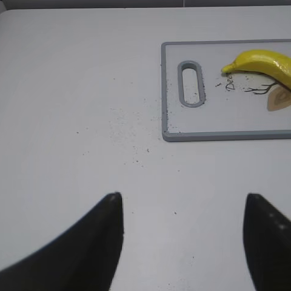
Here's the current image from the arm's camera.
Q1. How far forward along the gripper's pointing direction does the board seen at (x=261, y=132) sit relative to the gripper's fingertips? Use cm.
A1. 28.9 cm

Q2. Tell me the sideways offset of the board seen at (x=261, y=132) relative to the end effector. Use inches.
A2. 4.4 in right

